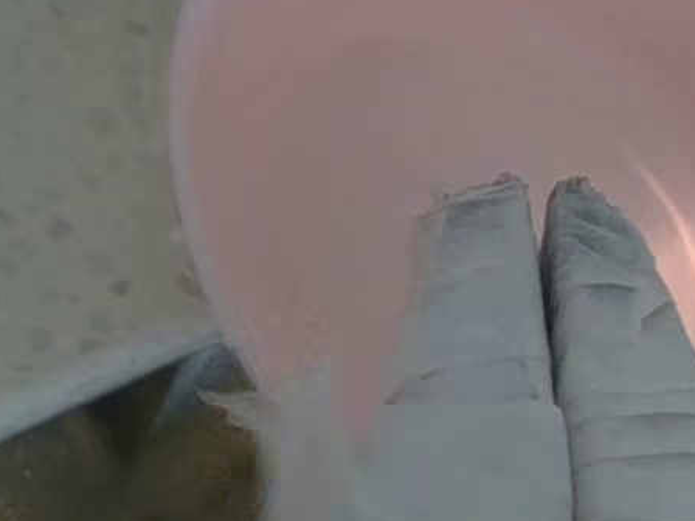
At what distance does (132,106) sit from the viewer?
180 millimetres

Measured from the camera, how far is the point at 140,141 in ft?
0.59

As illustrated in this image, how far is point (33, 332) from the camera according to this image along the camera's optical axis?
0.17 meters

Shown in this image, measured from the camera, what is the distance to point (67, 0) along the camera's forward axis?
0.18 metres

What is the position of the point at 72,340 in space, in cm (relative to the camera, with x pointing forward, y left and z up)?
(16.8, 4.5, -1.3)

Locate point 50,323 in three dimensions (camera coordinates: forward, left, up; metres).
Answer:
(0.168, 0.048, -0.010)

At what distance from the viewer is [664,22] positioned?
7.37 inches

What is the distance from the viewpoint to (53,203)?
172 millimetres

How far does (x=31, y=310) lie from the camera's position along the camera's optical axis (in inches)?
6.60

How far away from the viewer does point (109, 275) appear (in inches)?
6.74

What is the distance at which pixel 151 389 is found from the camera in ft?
0.62
